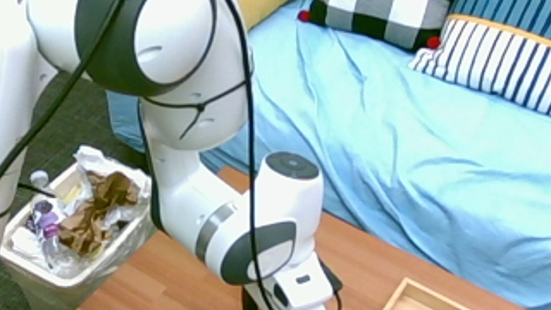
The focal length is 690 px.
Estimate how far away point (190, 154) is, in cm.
65.4
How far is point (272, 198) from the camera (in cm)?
81.8
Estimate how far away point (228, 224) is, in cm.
81.0
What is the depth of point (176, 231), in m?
0.849
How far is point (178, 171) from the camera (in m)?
0.788
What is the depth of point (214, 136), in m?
0.619
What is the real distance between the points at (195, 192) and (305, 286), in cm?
19.4
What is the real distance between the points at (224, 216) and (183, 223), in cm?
5.4
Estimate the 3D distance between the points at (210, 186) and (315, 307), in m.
0.215
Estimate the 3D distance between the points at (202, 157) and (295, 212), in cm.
21.7
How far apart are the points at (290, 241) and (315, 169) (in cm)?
10.0
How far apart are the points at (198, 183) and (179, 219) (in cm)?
5.0
